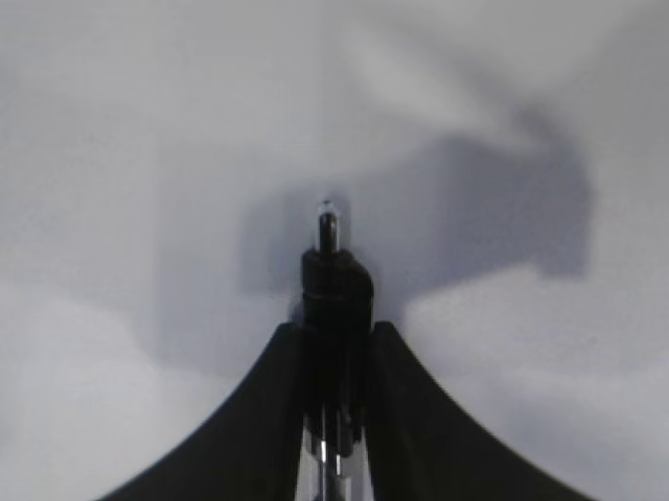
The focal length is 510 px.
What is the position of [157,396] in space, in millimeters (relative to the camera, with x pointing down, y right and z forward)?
(42, -45, 129)

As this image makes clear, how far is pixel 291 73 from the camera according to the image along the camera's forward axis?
10.7cm

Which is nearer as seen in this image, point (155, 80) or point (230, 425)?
point (230, 425)

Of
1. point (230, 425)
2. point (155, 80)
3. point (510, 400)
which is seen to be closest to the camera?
point (230, 425)

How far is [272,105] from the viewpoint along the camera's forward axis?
10.9 centimetres

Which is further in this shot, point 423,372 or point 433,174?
point 433,174

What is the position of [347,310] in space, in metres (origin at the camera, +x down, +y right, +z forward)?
(0.018, 0.002, 0.112)

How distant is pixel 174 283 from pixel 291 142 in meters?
0.043

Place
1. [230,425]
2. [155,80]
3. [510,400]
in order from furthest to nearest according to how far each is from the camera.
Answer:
[510,400], [155,80], [230,425]

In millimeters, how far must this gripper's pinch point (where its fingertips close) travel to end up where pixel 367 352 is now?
14

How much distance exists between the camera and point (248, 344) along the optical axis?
125mm

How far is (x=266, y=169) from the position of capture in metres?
0.113

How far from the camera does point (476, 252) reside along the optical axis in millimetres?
118

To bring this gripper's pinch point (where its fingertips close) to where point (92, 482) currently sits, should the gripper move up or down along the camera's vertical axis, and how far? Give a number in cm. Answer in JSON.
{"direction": "down", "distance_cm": 4.1}

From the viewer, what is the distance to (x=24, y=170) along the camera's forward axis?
0.114 metres

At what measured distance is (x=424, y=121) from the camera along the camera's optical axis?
0.110 meters

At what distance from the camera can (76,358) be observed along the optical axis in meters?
0.126

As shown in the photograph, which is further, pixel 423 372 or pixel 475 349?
pixel 475 349

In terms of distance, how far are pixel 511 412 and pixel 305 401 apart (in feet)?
0.182

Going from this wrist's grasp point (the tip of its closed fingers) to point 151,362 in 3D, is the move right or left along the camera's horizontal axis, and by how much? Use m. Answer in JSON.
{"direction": "left", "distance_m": 0.044}

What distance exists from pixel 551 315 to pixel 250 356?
0.239ft

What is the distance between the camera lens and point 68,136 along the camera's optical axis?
111 millimetres

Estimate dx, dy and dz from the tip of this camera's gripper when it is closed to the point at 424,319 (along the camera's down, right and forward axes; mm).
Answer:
(-4, 22, 2)

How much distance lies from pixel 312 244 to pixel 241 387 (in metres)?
0.039

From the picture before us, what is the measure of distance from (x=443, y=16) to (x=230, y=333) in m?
0.085

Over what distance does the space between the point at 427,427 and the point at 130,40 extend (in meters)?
0.093

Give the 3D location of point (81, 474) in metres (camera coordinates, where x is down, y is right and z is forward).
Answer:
(0.064, -0.067, 0.136)
